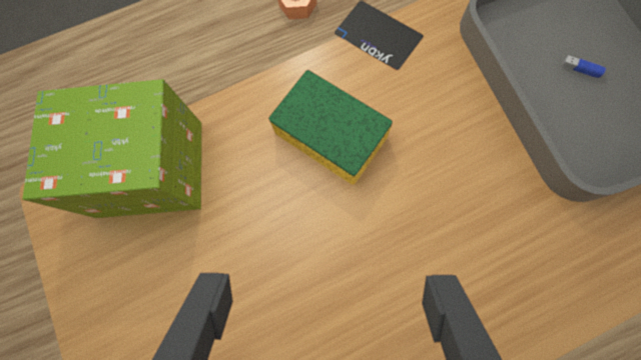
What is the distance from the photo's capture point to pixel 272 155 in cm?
37.9

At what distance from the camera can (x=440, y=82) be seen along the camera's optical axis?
0.39 metres

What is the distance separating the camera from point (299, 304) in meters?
0.34

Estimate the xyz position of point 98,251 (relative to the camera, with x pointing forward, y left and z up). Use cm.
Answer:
(36.2, 21.9, -7.1)

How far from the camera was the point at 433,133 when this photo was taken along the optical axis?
0.38 m

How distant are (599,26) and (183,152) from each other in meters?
0.45

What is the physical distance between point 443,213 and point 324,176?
0.12 meters

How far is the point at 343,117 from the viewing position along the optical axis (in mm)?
346

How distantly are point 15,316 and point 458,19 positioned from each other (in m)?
0.55

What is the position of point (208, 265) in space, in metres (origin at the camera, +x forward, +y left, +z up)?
(0.353, 0.107, -0.082)

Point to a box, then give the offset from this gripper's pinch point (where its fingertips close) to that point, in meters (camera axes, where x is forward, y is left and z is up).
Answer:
[114, 151], offset (0.159, 0.165, 0.061)

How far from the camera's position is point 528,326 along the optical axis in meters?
0.33

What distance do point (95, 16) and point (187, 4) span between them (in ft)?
3.26

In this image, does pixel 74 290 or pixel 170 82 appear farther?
pixel 170 82

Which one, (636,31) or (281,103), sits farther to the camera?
(636,31)

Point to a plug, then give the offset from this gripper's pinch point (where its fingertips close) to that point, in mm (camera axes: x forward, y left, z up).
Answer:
[584,66], offset (242, -266, 154)

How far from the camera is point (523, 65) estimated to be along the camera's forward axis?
1.275 feet

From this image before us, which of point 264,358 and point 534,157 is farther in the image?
point 534,157

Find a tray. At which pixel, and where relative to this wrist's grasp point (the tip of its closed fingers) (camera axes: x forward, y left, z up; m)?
(563, 93), offset (0.247, -0.248, 0.128)

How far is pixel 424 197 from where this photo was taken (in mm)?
360

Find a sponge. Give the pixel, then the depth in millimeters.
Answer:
[331,126], 344 millimeters

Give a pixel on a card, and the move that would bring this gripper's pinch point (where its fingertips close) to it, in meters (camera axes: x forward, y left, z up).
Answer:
(379, 35), offset (0.278, -0.063, 0.200)
